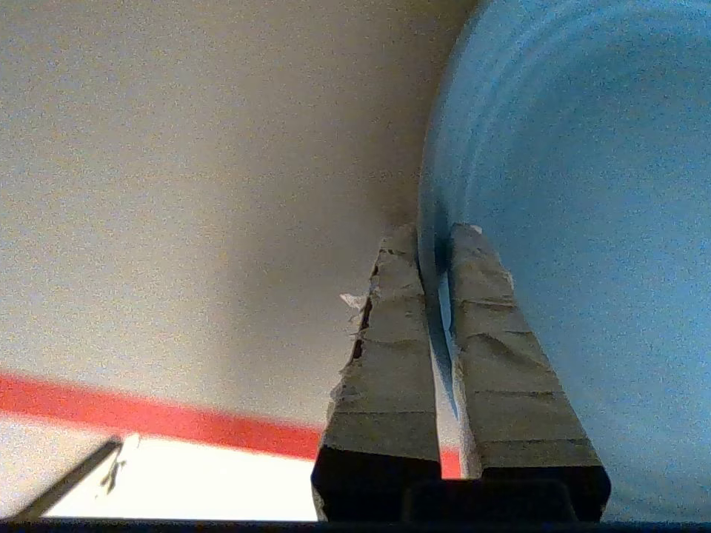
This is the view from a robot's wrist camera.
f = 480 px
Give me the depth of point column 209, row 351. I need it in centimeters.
15.0 centimeters
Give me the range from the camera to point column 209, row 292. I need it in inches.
5.9 inches
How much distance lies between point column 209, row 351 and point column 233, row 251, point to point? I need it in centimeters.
3.1 centimeters
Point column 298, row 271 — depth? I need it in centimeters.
15.2 centimeters
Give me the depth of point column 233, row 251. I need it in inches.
5.9 inches
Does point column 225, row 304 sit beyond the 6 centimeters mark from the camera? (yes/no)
yes
